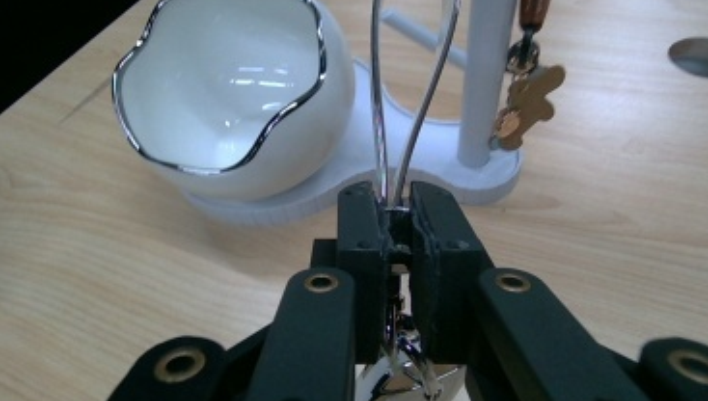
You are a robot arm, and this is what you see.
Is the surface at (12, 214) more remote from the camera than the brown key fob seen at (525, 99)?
Yes
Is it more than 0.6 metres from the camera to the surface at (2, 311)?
No
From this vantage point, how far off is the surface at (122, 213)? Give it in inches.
11.5 inches
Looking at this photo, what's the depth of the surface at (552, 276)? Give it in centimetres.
22.3 centimetres
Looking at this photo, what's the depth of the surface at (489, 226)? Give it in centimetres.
24.5 centimetres
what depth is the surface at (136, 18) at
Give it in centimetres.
45.2 centimetres
